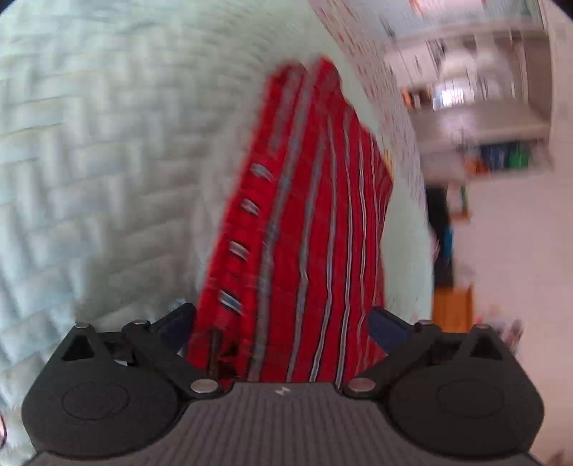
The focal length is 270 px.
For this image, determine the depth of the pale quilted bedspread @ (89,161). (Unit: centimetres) 10.0
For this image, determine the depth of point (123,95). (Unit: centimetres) 11.2
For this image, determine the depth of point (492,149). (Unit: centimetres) 186.6
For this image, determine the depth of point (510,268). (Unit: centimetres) 151.2
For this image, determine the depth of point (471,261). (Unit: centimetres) 173.6
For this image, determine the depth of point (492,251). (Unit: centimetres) 165.5
